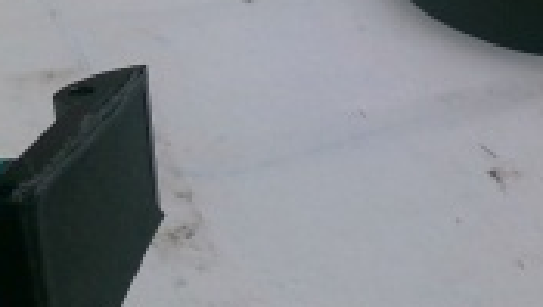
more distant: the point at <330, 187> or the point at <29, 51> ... point at <29, 51>
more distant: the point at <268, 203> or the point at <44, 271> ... point at <268, 203>
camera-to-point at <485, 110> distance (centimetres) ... 28.3
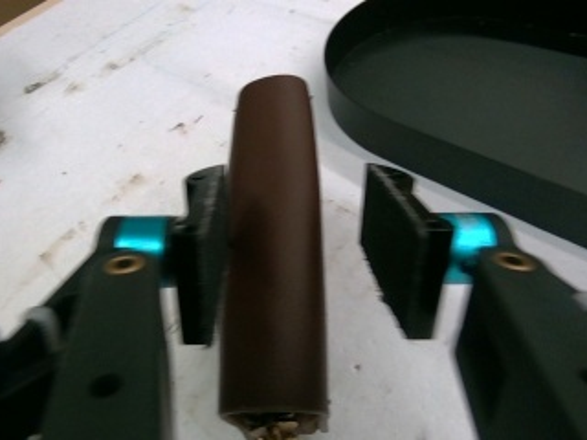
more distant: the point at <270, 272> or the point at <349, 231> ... point at <349, 231>
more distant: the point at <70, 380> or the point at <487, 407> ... point at <487, 407>
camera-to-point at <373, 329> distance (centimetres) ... 17.1
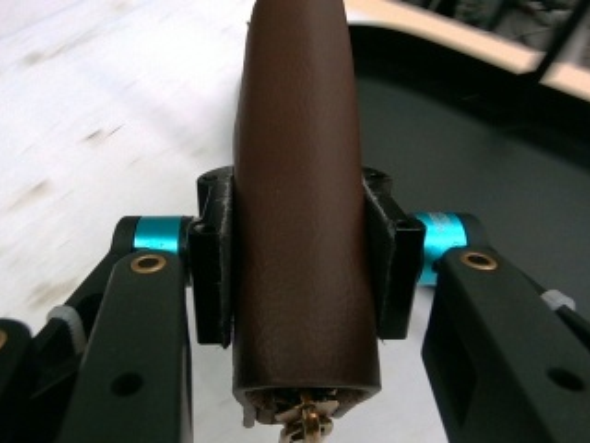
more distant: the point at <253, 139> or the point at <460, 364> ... point at <253, 139>
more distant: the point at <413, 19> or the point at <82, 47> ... point at <413, 19>
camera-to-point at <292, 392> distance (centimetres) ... 8.7
